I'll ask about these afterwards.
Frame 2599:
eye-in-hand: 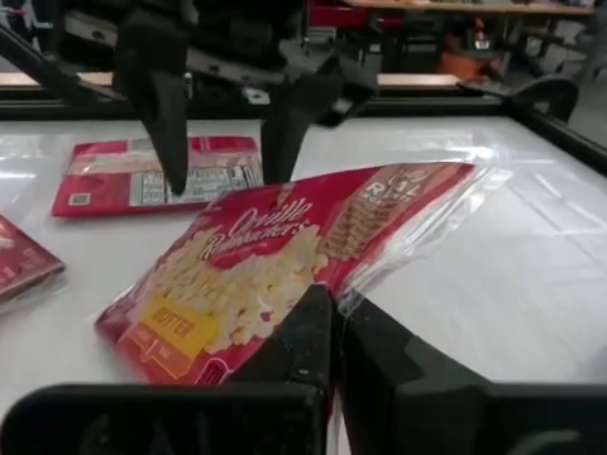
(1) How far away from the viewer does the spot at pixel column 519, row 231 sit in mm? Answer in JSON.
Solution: {"estimate_mm": 307}
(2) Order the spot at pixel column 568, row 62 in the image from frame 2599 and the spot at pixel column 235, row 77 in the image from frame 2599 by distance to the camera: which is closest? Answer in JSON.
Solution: {"estimate": "spot at pixel column 235, row 77 in the image from frame 2599"}
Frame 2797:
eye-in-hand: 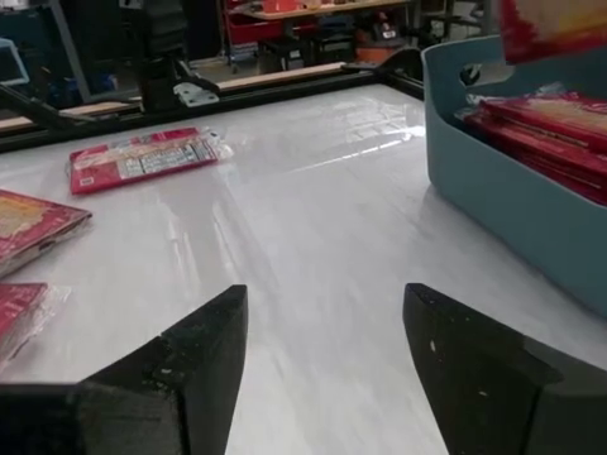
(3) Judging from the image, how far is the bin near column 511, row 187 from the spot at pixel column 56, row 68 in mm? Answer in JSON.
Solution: {"estimate_mm": 2676}
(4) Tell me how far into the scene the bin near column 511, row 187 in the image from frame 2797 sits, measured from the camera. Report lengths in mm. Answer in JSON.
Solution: {"estimate_mm": 282}
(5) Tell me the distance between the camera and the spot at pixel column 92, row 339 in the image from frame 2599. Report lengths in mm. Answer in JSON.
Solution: {"estimate_mm": 197}
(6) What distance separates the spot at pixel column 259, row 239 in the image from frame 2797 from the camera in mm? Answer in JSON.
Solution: {"estimate_mm": 335}
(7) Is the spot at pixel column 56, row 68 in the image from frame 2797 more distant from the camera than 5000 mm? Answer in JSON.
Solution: {"estimate": false}
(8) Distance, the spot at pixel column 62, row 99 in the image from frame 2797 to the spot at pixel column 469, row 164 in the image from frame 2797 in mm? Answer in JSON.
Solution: {"estimate_mm": 2662}
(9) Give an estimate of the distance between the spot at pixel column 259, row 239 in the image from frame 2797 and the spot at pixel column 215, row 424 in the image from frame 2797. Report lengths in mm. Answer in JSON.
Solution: {"estimate_mm": 262}
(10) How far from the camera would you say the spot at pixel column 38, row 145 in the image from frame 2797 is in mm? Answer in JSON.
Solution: {"estimate_mm": 530}
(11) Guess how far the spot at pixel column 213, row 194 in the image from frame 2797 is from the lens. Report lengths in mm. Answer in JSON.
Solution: {"estimate_mm": 402}
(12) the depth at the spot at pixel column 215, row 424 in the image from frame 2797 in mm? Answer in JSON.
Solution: {"estimate_mm": 75}
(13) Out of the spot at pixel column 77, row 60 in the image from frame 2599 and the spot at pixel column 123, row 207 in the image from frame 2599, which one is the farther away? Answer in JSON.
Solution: {"estimate": "spot at pixel column 123, row 207 in the image from frame 2599"}
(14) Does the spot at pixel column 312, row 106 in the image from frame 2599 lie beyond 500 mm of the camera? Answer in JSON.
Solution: {"estimate": false}
